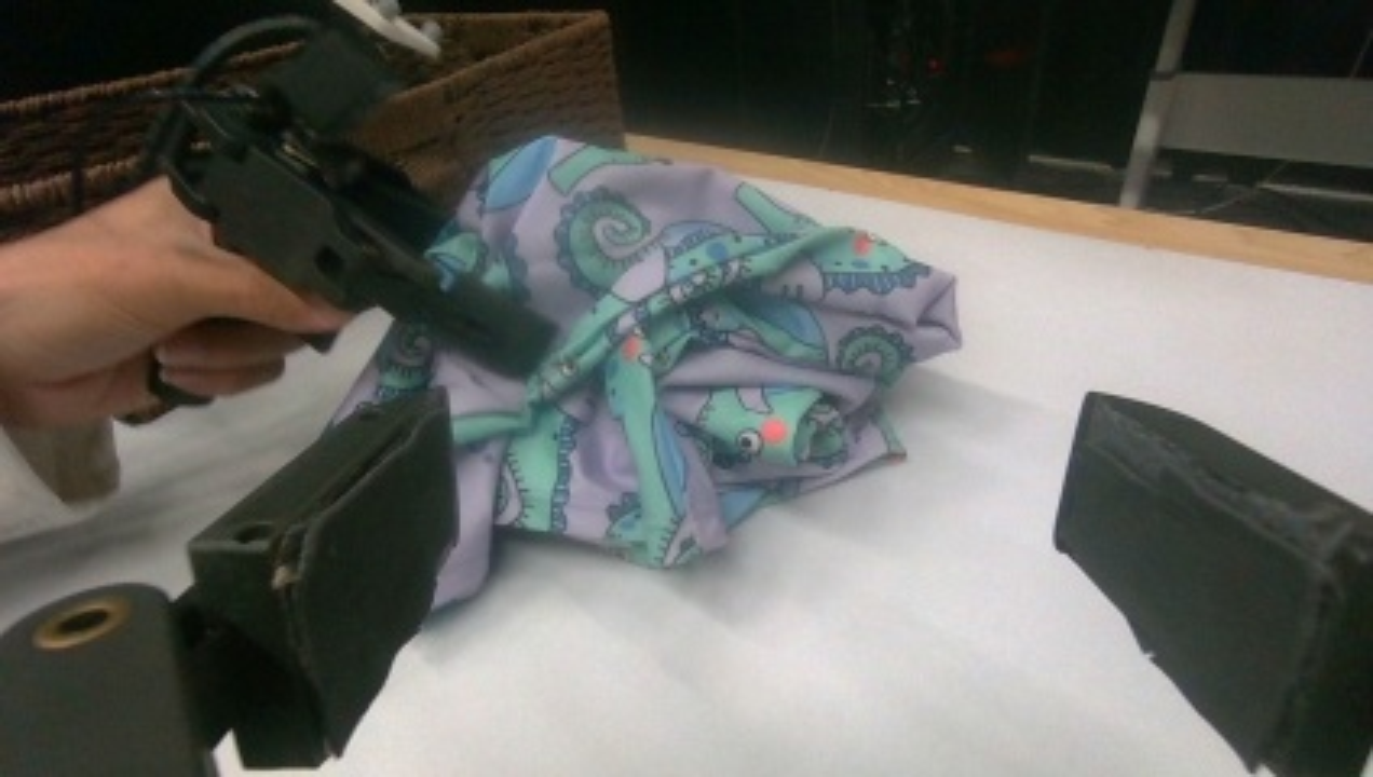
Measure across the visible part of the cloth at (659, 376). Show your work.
Actual span ~ 15.2 cm
Edges: (541, 139), (734, 524)
Apparent span = sqrt((734 - 541)**2 + (524 - 139)**2) = 431 px
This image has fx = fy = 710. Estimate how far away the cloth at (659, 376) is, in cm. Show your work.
Depth = focal length * actual span / apparent span = 710 * 15.2 / 431 = 25.0 cm
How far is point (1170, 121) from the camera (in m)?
1.467
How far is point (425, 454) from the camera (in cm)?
8.3
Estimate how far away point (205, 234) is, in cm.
23.1
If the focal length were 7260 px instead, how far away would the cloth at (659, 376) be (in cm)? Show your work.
Depth = focal length * actual span / apparent span = 7260 * 15.2 / 431 = 256.0 cm
